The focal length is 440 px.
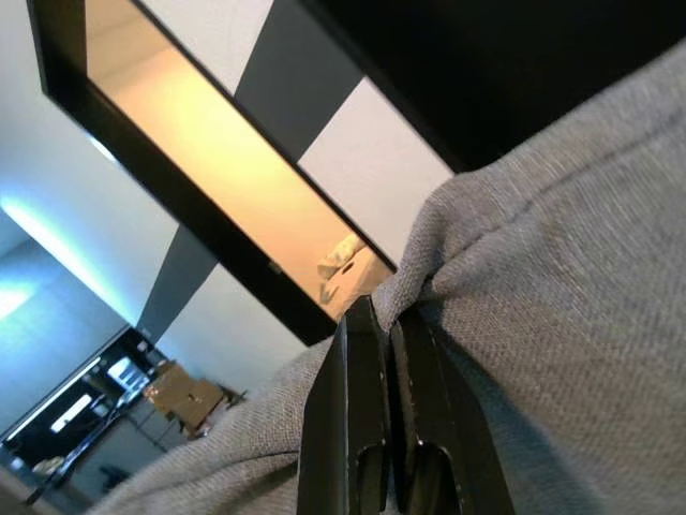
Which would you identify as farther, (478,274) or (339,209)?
(339,209)

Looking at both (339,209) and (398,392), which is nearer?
(398,392)

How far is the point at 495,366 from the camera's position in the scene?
9.3 cm

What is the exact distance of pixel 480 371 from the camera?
0.094m

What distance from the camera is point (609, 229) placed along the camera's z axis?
0.078 m

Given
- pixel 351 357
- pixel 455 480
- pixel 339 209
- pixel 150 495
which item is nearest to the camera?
pixel 455 480

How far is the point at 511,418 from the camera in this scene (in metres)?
0.092

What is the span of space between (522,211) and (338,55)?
32.37 inches

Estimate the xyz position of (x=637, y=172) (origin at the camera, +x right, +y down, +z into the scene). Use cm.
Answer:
(5.1, -1.4, 7.5)

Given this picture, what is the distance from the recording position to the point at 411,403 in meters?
0.075

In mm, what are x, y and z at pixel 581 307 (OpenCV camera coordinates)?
(46, 11, 83)

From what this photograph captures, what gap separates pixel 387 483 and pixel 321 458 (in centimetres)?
1.2

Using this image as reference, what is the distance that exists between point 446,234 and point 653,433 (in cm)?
5.3

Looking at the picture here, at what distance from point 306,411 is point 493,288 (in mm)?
45

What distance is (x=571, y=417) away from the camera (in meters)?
0.086

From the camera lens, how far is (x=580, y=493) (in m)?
0.090

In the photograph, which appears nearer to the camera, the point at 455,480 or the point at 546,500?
the point at 455,480

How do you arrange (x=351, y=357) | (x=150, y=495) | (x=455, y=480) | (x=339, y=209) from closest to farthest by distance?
(x=455, y=480), (x=351, y=357), (x=150, y=495), (x=339, y=209)

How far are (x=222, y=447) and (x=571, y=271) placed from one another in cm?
9.2

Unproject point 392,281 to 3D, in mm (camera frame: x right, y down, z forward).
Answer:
(11, 7, 98)

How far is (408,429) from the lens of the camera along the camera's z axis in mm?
72

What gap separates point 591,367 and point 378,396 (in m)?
0.042

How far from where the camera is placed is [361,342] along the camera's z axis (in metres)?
0.087
